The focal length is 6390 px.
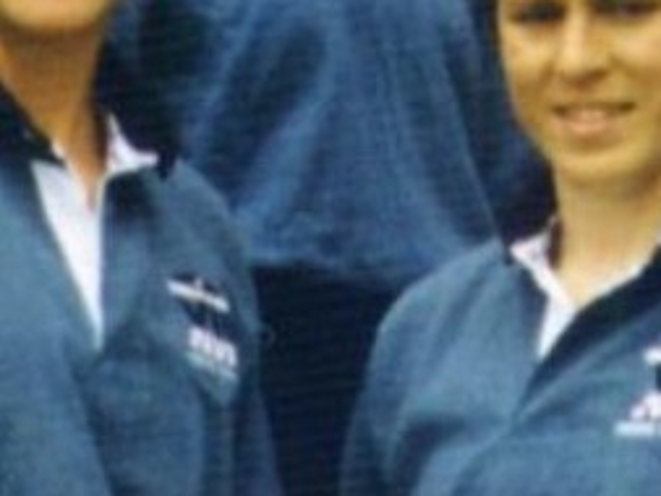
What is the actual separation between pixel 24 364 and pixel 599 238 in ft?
1.41

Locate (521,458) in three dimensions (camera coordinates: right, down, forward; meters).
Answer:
(0.14, 0.15, 4.53)

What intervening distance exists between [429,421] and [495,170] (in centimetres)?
36

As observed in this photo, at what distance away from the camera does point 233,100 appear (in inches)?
190

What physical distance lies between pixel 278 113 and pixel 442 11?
153mm

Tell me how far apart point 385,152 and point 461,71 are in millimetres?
93

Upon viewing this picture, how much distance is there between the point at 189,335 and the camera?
4.61 metres

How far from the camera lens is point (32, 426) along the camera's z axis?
14.7ft

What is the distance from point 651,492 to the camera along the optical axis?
4.46 m

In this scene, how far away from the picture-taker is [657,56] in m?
4.54

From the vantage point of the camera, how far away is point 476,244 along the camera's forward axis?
485cm

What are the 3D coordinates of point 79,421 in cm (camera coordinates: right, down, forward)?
(-18, 12, 450)

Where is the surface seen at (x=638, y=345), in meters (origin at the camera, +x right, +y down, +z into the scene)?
(0.22, 0.07, 4.53)

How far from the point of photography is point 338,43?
190 inches

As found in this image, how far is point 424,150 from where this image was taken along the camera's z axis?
487 cm

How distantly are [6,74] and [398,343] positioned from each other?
359mm

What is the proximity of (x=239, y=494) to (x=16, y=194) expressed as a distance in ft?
0.96

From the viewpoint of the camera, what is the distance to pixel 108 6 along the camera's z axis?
460 cm
